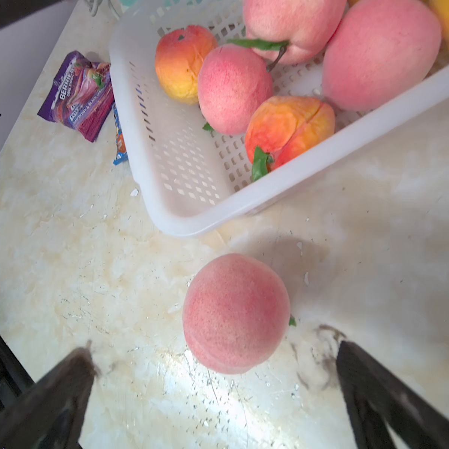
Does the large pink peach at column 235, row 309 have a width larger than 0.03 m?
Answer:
yes
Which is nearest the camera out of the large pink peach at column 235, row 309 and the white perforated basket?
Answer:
large pink peach
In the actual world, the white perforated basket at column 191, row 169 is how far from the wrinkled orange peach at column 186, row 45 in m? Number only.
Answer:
0.119
